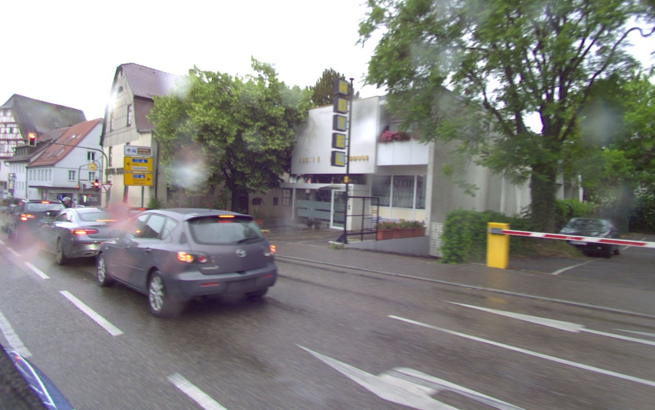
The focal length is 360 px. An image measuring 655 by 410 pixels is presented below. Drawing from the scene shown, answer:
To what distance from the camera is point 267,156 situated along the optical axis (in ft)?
66.5

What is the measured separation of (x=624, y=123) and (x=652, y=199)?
29.5 metres

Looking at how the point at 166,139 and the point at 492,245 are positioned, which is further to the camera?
the point at 166,139

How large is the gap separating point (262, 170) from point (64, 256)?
13543mm

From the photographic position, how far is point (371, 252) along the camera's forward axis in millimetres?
12957

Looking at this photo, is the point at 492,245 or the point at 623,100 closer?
the point at 492,245

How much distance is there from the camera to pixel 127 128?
96.2ft

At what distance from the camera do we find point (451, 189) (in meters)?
17.9

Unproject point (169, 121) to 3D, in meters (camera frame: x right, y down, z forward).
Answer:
(-9.30, -4.78, 21.35)

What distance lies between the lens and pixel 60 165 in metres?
45.2

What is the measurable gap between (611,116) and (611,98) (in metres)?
0.59

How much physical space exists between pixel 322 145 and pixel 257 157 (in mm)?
4000

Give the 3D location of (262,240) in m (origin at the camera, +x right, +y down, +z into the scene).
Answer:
(-0.97, 0.51, 5.44)

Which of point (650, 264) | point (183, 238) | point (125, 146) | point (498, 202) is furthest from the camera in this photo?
point (125, 146)

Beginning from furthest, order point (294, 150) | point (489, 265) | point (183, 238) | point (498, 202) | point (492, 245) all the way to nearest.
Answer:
point (294, 150), point (498, 202), point (492, 245), point (489, 265), point (183, 238)

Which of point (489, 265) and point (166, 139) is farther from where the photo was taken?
point (166, 139)

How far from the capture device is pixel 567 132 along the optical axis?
1244 centimetres

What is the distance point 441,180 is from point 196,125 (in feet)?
41.3

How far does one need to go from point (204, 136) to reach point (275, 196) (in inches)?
549

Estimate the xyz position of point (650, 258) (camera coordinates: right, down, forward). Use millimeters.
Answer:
(6117, 977, 6908)

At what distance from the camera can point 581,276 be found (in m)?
7.83

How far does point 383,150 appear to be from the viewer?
1884 centimetres

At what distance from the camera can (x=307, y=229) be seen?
20.8 meters
